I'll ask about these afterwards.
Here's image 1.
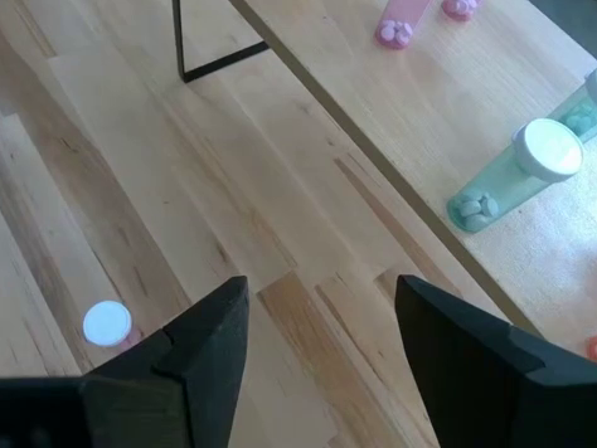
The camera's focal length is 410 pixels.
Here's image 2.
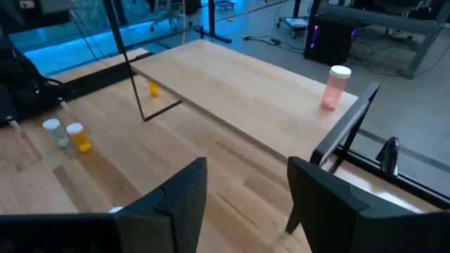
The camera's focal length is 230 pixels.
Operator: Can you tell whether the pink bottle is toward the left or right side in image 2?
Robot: right
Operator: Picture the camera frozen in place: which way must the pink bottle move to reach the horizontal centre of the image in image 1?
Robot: left
